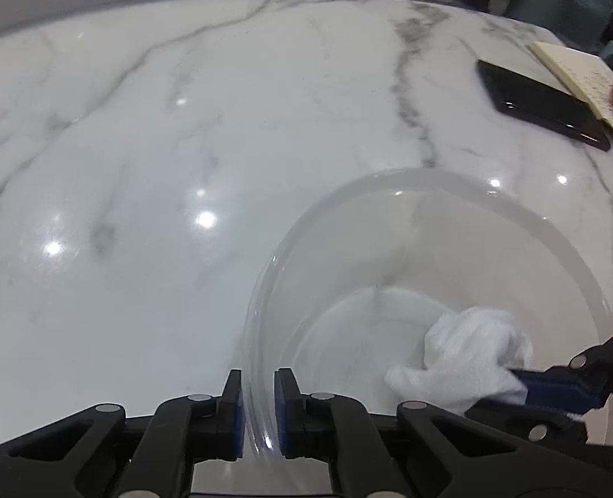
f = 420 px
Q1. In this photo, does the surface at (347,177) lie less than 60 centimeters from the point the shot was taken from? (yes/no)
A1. Yes.

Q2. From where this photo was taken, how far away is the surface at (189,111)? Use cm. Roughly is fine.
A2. 27 centimeters.

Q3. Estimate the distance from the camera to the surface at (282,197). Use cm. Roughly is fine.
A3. 25 centimeters.

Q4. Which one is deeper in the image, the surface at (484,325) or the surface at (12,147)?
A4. The surface at (12,147).

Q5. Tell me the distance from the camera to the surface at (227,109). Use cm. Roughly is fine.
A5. 28 centimeters.

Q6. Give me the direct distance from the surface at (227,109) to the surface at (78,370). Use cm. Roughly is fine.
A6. 20 centimeters.

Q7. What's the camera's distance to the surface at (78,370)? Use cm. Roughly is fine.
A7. 17 centimeters.

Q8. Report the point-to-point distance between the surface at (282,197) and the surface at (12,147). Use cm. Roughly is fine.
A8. 19 centimeters.

